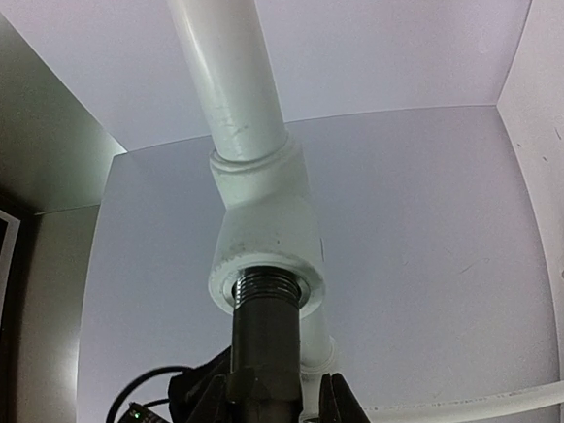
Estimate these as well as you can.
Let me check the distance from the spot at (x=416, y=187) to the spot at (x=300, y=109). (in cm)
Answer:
Best guess: 29.4 cm.
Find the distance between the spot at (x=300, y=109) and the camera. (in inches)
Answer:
Roughly 27.4 in.
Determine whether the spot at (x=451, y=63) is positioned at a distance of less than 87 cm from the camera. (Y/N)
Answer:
Y
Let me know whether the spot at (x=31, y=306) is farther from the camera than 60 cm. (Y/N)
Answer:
Y
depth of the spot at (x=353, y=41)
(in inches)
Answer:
20.7 in or so.
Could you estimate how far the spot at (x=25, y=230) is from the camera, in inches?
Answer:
The camera is 49.3 in from the spot at (x=25, y=230).
